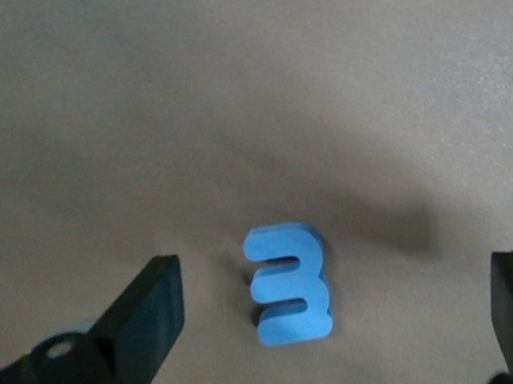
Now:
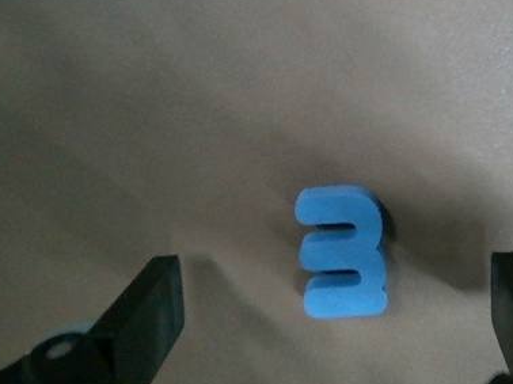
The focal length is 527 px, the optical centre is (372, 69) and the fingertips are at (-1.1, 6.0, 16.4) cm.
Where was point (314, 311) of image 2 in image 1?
[268, 340]
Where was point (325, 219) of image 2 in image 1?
[271, 254]
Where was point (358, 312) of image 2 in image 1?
[308, 336]
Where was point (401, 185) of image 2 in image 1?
[343, 208]
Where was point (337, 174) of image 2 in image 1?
[280, 208]
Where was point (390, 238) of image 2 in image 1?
[331, 266]
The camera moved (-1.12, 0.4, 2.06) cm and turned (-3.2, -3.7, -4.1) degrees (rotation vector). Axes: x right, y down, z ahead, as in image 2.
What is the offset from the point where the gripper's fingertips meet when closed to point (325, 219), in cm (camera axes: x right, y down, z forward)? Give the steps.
In image 1: (271, 254)
Lens distortion: small
Corrected for the turn = (271, 254) rotated by (3.2, 3.7, 4.1) degrees = (296, 214)
Shift in x = 296 - 325 = -29 px
Pixels from centre = 296 - 372 = -76 px
Depth = (focal length · move right - pixels from centre · move ahead) / shift = (527 · (-1.12) - (-76) · 2.06) / (-29) = (-590.24 - (-156.56)) / (-29) = -433.68 / (-29) = 15.0 cm
Right of the camera = (x - centre x) · depth / focal length = (325 - 372) · 15.0 / 527 = -1.3 cm
Down from the camera = (y - centre y) · depth / focal length = (219 - 69) · 15.0 / 527 = 4.3 cm
Offset = (right, down, depth) - fingertips = (-1.3, 4.3, 15.0) - (-1.1, 6.0, 16.4) = (-0.2, -1.7, -1.4) cm
If I closed now, would that point be between the fingertips? no
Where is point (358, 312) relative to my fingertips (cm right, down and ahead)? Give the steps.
In image 1: (308, 336)
Lens distortion: small
Corrected for the turn = (308, 336) rotated by (3.2, 3.7, 4.1) degrees = (326, 295)
Shift in x = 326 - 358 = -32 px
Pixels from centre = 326 - 372 = -46 px
Depth = (focal length · move right - pixels from centre · move ahead) / shift = (527 · (-1.12) - (-46) · 2.06) / (-32) = (-590.24 - (-94.76)) / (-32) = -495.48 / (-32) = 15.5 cm
Right of the camera = (x - centre x) · depth / focal length = (358 - 372) · 15.5 / 527 = -0.4 cm
Down from the camera = (y - centre y) · depth / focal length = (312 - 69) · 15.5 / 527 = 7.1 cm
Offset = (right, down, depth) - fingertips = (-0.4, 7.1, 15.5) - (-1.1, 6.0, 16.4) = (0.7, 1.1, -0.9) cm
If I closed now, would that point be between the fingertips? maybe
